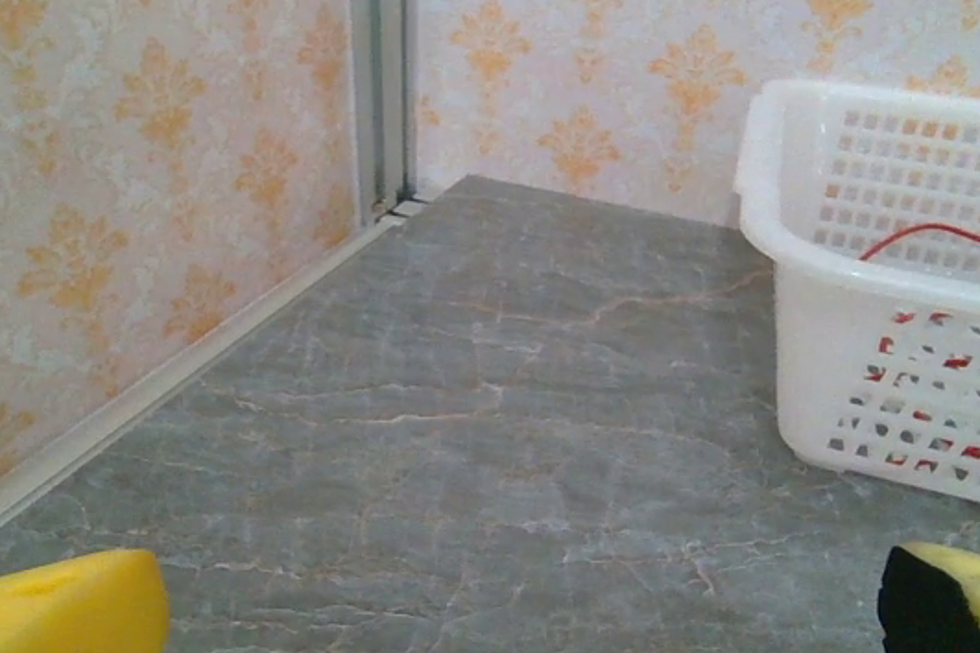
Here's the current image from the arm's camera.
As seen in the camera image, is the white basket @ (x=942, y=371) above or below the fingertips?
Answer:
Above
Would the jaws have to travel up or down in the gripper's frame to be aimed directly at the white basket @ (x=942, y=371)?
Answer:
Down
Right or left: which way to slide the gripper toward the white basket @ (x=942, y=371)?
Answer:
Right
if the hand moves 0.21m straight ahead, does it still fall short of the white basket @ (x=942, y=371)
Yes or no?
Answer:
No
